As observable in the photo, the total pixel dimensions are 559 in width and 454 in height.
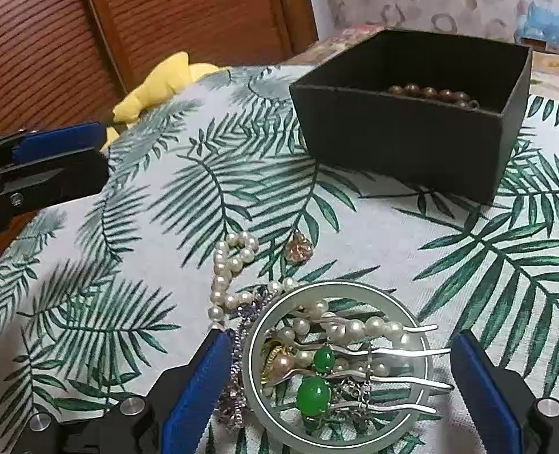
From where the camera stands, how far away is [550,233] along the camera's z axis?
140mm

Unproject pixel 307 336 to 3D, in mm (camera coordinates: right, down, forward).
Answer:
(10, 43, 133)

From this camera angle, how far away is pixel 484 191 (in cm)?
16.0

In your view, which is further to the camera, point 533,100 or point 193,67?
point 193,67

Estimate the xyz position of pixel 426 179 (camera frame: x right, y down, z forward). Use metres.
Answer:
(0.081, -0.027, 0.183)

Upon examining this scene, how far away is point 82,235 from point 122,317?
4.77 inches

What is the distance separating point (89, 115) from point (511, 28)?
1995mm

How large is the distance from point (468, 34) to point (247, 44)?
51.49 inches

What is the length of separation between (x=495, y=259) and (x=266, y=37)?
1335 millimetres

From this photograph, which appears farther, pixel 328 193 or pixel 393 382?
pixel 328 193

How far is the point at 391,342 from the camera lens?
12.3 cm

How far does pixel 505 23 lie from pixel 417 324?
6.748 feet

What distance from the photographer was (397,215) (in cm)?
18.1

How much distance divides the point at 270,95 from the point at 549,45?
1719mm

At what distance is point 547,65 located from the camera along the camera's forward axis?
0.848m

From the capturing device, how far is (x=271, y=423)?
0.110 m

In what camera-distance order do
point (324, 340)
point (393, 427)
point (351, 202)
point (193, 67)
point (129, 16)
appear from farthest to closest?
point (129, 16) > point (193, 67) > point (351, 202) > point (324, 340) > point (393, 427)

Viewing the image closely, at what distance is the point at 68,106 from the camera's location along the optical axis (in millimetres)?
807

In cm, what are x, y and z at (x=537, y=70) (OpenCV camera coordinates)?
(81.7, -54.2, 84.2)

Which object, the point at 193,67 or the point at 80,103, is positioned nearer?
the point at 193,67

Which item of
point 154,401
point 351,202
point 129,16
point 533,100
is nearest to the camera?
point 154,401

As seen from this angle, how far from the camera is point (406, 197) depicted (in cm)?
18.9

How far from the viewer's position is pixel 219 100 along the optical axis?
38.3 cm
